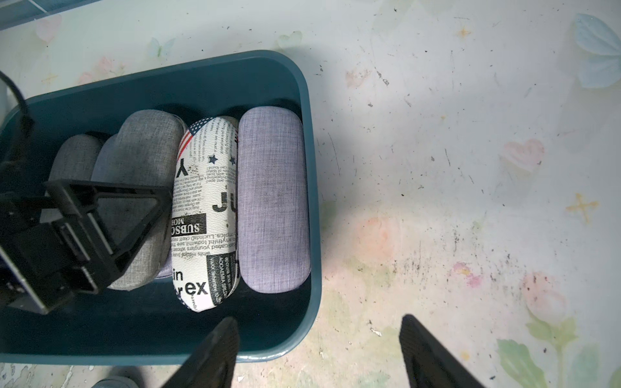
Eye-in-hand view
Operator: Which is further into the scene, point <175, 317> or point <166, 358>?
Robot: Point <175, 317>
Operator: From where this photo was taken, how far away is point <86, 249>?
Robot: 13.5 cm
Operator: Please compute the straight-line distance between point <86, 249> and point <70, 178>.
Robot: 20.2 cm
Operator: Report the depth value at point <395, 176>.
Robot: 24.0 cm
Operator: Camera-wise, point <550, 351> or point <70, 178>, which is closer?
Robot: Point <550, 351>
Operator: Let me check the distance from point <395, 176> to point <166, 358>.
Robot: 26.0 cm
